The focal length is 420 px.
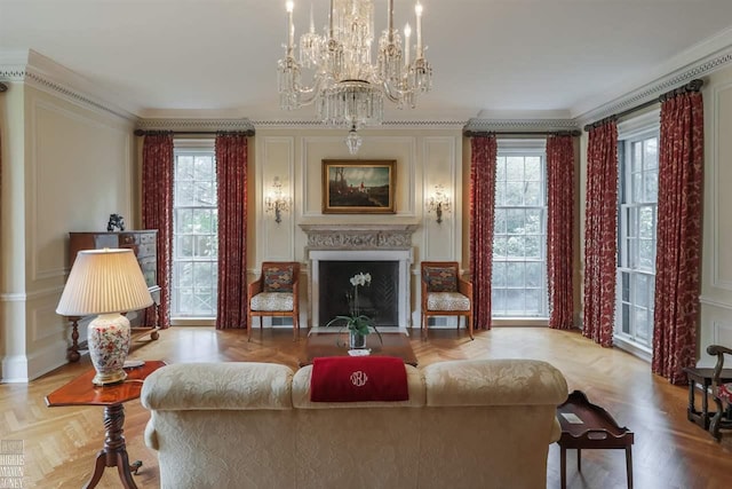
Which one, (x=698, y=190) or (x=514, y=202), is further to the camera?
(x=514, y=202)

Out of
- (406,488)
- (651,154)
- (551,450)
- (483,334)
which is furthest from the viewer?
(483,334)

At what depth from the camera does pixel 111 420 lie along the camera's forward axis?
2.20m

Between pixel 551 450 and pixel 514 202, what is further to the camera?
pixel 514 202

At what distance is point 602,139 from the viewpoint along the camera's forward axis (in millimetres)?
5344

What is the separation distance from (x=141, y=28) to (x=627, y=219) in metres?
5.73

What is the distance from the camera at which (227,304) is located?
615 centimetres

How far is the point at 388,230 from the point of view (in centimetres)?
605

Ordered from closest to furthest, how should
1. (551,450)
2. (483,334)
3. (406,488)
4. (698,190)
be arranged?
1. (406,488)
2. (551,450)
3. (698,190)
4. (483,334)

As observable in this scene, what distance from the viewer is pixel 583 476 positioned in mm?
2531

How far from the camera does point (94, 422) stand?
3.27 meters

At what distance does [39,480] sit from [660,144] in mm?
5892

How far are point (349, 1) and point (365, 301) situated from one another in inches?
167

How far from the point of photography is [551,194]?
6172 millimetres

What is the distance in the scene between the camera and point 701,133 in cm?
392

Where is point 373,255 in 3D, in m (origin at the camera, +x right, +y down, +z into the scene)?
(0.11, 0.17, 6.07)

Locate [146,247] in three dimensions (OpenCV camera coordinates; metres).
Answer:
(-2.82, 0.04, 5.38)

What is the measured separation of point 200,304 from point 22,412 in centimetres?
309

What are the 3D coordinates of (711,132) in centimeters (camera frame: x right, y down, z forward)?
(317, -103, 384)

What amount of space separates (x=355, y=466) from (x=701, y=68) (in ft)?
15.2

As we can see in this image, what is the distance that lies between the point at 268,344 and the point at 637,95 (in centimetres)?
535

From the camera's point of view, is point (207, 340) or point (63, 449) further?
point (207, 340)

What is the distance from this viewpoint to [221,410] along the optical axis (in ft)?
5.87
